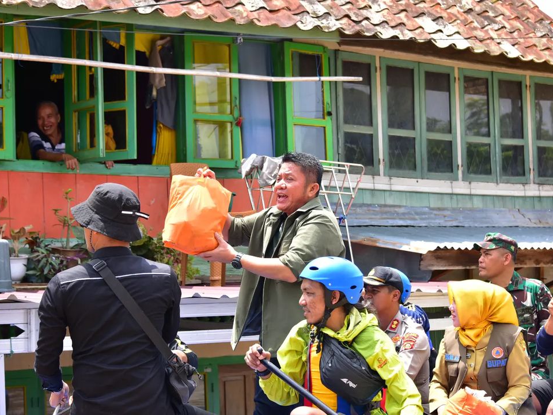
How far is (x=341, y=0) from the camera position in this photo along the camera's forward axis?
9.97 meters

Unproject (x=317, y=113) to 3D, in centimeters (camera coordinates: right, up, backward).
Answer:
(44, 101, -979)

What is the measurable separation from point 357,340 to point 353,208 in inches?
233

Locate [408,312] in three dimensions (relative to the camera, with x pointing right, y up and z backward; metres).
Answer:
(0.85, -0.68, -5.88)

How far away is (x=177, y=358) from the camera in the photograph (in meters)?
4.07

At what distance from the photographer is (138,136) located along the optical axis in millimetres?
9640

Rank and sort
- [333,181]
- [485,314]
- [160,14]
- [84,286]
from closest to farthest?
[84,286] → [485,314] → [160,14] → [333,181]

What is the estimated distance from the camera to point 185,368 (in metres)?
4.09

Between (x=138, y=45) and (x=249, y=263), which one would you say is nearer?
(x=249, y=263)

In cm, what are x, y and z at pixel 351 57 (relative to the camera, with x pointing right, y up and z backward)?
(85, 169, -1025)

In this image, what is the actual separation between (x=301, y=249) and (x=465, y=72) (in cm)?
726

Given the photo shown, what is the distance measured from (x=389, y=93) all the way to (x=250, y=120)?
2013 mm

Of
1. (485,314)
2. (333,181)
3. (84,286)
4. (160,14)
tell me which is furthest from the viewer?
(333,181)

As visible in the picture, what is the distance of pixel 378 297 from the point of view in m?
5.55

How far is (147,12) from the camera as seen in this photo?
8.16 metres

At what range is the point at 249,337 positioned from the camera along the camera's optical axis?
7.07m

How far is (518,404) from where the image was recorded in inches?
197

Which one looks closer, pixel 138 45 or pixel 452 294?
pixel 452 294

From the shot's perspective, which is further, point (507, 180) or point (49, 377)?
point (507, 180)

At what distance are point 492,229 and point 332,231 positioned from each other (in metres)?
6.51

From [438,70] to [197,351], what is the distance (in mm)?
4633

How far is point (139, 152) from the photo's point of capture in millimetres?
9656

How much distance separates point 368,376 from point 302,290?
0.50 m
